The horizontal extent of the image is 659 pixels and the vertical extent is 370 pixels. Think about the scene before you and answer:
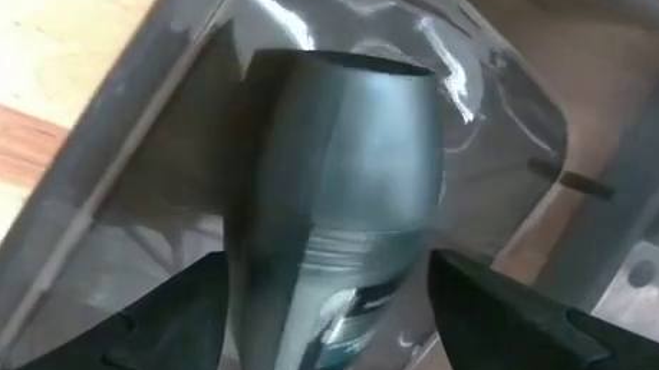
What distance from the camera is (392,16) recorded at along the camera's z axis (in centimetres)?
13.1

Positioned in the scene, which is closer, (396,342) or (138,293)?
(138,293)

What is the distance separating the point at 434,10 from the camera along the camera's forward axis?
135mm

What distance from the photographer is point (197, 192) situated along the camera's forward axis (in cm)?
12.9

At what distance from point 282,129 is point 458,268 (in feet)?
0.149

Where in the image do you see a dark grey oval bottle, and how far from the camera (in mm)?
[340,214], 83 mm

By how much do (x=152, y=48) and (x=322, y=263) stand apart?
0.071 meters

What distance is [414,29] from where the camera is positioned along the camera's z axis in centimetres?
13.4

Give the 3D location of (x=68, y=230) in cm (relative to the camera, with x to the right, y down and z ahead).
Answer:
(-7.1, 1.2, 12.1)

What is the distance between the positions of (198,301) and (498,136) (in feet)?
0.371

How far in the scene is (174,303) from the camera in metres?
0.075

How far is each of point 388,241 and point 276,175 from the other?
0.024 m

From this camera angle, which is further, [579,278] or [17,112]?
[579,278]

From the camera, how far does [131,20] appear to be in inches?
4.36

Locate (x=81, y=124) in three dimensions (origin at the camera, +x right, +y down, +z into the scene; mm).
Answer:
(-63, -15, 114)

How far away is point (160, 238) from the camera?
130mm

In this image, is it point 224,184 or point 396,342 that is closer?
point 224,184

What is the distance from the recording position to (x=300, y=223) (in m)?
0.084
